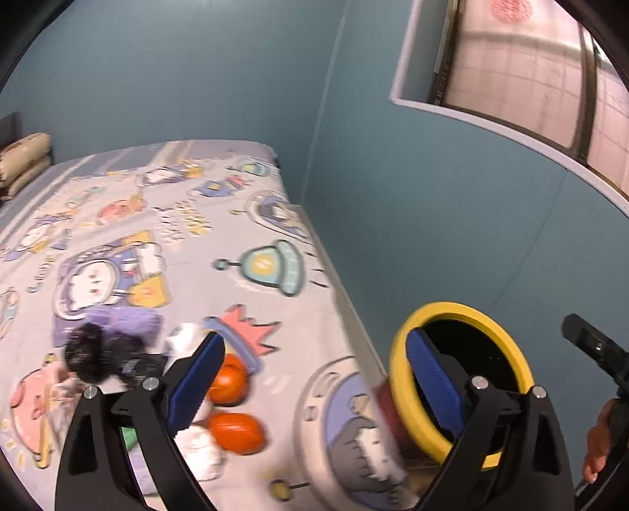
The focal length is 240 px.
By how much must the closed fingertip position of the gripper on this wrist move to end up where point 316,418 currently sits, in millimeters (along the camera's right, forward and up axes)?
(2, 111, -140)

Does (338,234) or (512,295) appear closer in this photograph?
(512,295)

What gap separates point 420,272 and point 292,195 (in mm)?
1282

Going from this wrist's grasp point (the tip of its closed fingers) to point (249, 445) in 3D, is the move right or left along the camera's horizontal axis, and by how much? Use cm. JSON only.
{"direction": "left", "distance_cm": 6.5}

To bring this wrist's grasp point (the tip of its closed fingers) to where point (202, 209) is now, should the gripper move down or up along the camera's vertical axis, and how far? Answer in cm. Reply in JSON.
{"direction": "up", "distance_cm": 18.1}

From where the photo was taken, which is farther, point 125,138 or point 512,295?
point 125,138

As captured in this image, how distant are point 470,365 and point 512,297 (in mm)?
175

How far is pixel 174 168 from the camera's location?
2.473 ft

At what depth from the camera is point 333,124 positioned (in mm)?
1199

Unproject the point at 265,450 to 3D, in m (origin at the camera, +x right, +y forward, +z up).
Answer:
(-0.053, 0.201, -0.197)

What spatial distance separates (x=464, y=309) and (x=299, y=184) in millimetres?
1545

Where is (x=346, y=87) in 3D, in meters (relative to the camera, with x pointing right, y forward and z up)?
(0.172, 1.019, 0.958)

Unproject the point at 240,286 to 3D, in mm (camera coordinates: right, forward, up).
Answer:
(-123, 388, -32)

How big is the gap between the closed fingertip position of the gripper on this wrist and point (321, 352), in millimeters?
209

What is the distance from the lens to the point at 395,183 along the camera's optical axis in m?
0.757

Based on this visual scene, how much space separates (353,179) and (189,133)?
3.579 ft

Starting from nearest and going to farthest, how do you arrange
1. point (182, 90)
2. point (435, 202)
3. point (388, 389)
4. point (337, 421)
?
point (337, 421) → point (388, 389) → point (435, 202) → point (182, 90)

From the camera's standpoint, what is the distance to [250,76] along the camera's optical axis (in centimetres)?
109.6

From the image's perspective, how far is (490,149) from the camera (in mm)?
396

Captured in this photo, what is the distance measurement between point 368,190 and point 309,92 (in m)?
0.918

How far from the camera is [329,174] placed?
1.284m

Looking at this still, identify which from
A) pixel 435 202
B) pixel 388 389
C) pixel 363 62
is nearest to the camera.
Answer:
pixel 388 389

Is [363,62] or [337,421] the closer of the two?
[337,421]

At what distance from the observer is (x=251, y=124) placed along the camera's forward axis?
1312 millimetres

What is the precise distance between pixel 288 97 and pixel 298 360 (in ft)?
5.053

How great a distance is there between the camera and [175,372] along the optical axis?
0.076 metres

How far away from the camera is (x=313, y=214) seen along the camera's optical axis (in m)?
1.551
